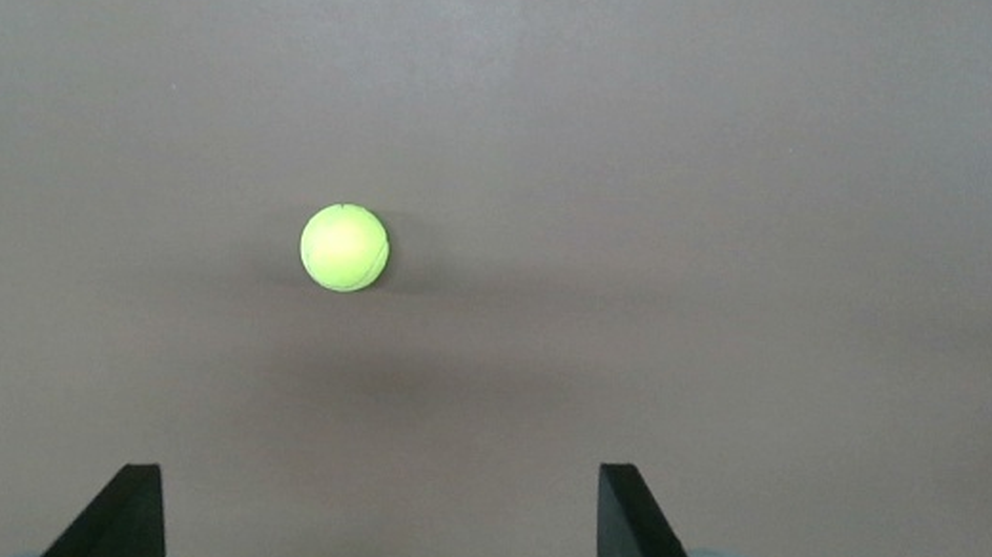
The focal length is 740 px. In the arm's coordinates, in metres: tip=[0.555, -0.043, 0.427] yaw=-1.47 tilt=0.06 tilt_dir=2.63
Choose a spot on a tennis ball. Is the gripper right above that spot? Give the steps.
Tennis ball: pixel (344, 245)
Spot straight below the gripper: (436, 201)
Gap right in the picture ≈ -0.066 m
Gap up in the picture ≈ -0.025 m
Picture right, in the arm's axes = (cos(yaw), sin(yaw)) = (cos(-1.47), sin(-1.47)) = (0.101, -0.995)
Picture up, in the arm's axes = (-sin(yaw), cos(yaw)) = (0.995, 0.101)
Move = gap right · picture right + gap up · picture up = -0.066 · (0.101, -0.995) + (-0.025) · (0.995, 0.101) = (-0.032, 0.063) m
New position = tip + move = (0.555, -0.043) + (-0.032, 0.063) = (0.523, 0.020) m
Length of the move = √((-0.032)² + 0.063²) = 0.071 m
Lined up (within 0.02 m)? 0.071 ≥ 0.02, so no
